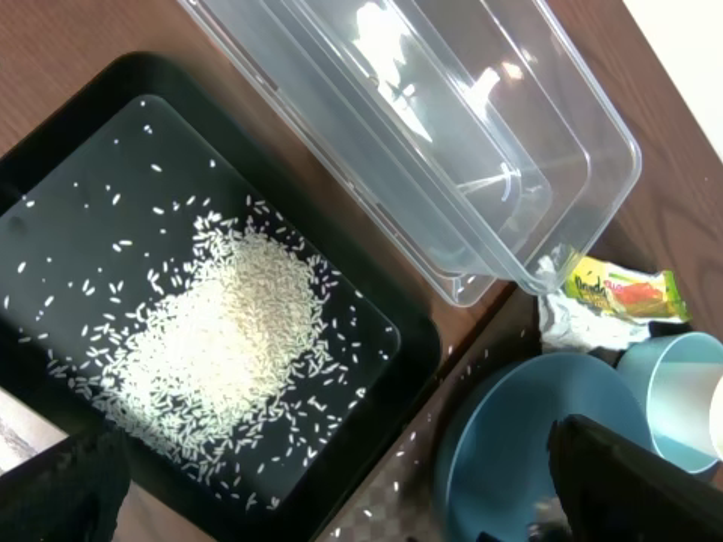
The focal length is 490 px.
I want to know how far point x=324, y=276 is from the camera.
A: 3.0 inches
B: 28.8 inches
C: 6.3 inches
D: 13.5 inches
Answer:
D
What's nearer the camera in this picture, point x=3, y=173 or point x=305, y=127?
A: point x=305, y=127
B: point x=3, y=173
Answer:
B
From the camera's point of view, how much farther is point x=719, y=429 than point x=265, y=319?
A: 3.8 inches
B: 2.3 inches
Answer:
B
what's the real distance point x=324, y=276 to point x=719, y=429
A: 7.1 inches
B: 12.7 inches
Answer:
B
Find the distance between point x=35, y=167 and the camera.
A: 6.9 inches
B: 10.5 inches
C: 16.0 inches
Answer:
B
